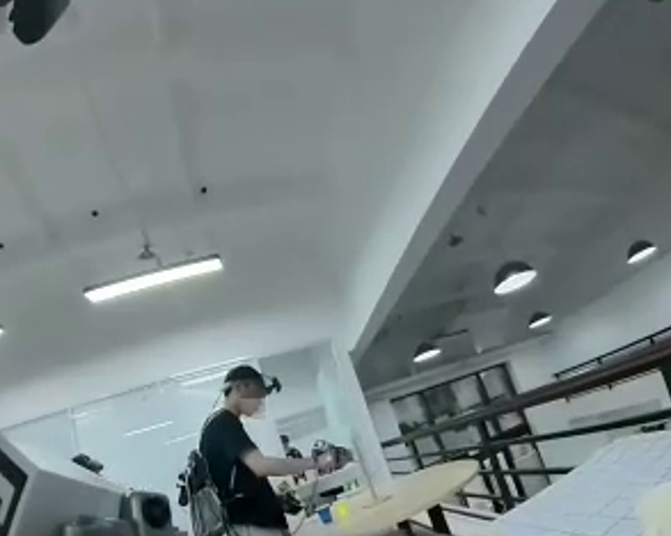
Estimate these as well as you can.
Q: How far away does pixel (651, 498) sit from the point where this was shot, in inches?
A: 9.5 inches.
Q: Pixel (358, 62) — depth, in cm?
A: 258.6 centimetres.
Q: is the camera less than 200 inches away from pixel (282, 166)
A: Yes.
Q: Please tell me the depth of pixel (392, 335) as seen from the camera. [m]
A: 5.643 metres.
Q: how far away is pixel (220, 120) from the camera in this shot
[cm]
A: 289.5 centimetres.
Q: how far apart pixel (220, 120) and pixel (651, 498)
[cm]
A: 330.7 centimetres.
